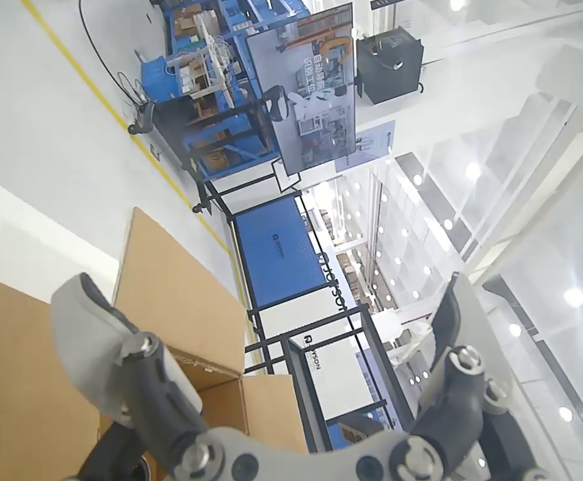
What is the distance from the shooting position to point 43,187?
1.274m

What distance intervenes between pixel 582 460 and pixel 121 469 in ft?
20.295

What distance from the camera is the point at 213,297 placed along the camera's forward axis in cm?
41.1

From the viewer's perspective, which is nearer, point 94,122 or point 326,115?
point 94,122

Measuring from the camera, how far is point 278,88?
2769mm

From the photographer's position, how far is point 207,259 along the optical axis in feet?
9.378

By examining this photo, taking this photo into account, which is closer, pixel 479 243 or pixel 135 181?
pixel 135 181

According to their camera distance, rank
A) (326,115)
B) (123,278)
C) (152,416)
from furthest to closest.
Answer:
(326,115) > (123,278) > (152,416)

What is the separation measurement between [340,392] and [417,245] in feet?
12.063

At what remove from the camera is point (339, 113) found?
3092 mm

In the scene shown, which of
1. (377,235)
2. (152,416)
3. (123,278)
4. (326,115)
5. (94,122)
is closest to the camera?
(152,416)

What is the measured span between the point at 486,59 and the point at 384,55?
1310 millimetres

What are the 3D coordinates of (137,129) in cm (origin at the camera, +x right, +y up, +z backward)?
(-115.0, 82.9, -226.6)

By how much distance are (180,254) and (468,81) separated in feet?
14.039

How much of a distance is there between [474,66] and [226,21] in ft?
10.072

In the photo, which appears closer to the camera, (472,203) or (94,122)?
(94,122)

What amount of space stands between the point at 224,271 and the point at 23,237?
290.8 centimetres

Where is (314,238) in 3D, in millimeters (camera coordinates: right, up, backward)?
(309, 18, -3906)

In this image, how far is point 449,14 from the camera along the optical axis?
411.0cm

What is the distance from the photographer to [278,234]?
155.61 inches

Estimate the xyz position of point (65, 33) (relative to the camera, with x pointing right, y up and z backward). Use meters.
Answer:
(-1.394, 1.280, -1.833)

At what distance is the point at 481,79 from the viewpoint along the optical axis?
3.423 m

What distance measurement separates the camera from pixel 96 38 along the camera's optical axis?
222.7 centimetres
